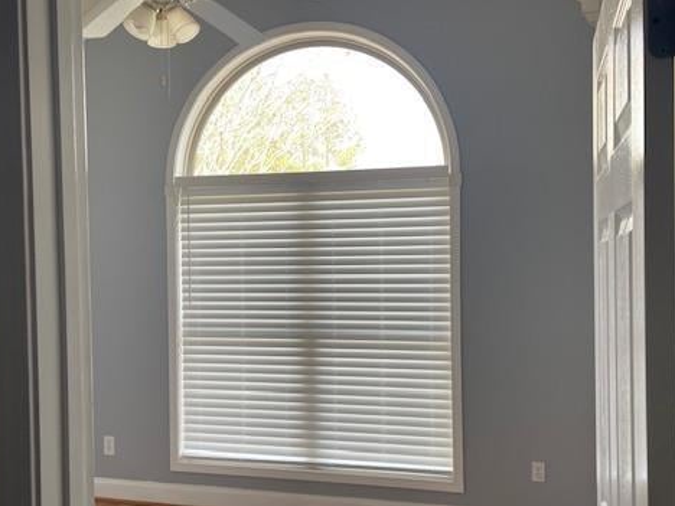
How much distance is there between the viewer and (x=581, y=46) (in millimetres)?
3104

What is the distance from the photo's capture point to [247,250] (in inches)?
144

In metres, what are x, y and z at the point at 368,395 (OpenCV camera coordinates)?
(0.17, 0.80, 3.48)

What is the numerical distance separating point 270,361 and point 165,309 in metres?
0.72

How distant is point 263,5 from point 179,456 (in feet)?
8.77

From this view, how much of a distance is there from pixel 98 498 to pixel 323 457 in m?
1.51

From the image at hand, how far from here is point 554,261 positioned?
3160 millimetres

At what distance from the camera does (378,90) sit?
3.55m

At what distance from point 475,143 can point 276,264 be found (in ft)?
4.24

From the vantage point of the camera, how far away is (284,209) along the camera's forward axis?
11.8ft

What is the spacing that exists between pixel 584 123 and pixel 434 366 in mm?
1469

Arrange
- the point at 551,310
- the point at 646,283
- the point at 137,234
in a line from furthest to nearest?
the point at 137,234 → the point at 551,310 → the point at 646,283

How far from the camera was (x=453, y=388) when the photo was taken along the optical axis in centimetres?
328

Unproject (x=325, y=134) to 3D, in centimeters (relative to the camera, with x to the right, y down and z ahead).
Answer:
(-7, -67, 360)

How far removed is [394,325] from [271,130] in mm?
1342

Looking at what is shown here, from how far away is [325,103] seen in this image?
363 cm

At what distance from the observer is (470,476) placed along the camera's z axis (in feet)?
10.7

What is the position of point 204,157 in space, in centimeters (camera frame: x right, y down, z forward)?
(-80, -57, 382)

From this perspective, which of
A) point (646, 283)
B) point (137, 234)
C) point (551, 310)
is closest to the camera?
point (646, 283)

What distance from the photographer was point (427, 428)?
3371 millimetres

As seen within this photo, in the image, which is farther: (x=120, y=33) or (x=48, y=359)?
(x=120, y=33)

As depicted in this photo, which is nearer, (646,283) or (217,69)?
(646,283)
